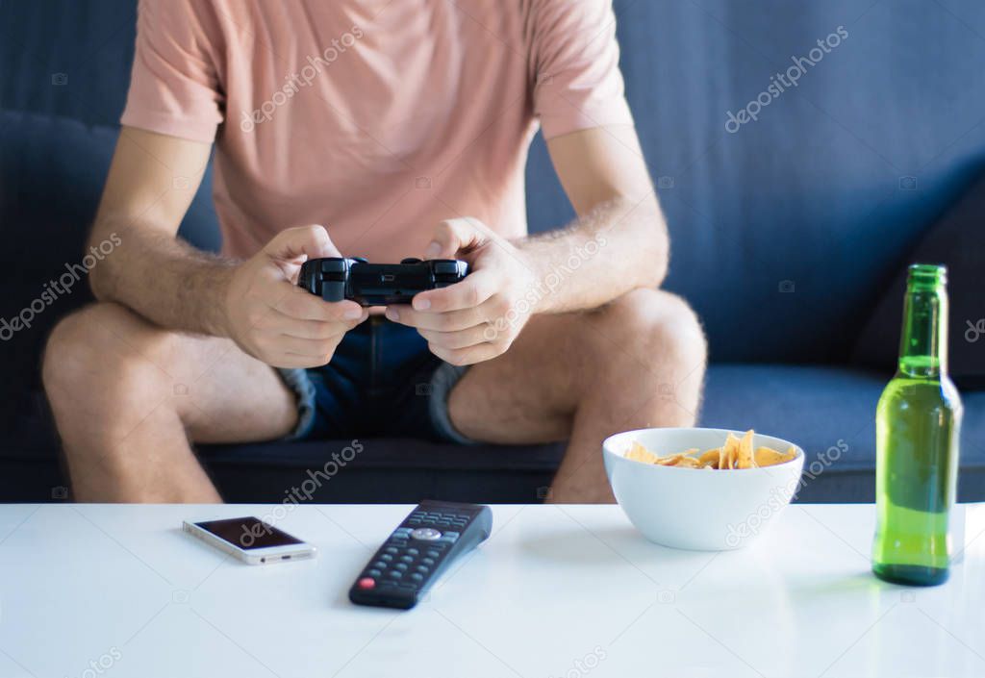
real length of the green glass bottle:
24 centimeters.
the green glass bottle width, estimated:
6 centimeters.
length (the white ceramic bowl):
14 centimeters.
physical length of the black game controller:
15 centimeters.
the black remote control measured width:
5 centimeters.
